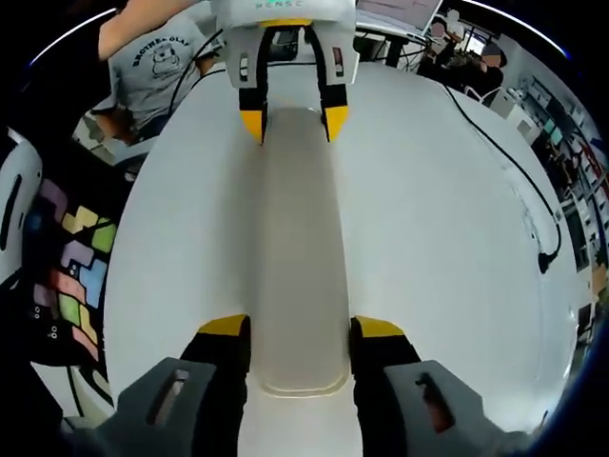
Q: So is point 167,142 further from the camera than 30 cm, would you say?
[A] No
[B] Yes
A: A
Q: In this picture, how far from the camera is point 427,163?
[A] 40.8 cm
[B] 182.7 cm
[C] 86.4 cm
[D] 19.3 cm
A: D
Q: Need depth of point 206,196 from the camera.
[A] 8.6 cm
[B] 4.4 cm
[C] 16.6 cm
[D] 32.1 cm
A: C
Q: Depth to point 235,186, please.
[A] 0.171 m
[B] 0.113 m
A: A
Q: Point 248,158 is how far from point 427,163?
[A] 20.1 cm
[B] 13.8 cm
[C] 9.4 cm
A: A
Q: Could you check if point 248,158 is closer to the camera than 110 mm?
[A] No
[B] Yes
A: A
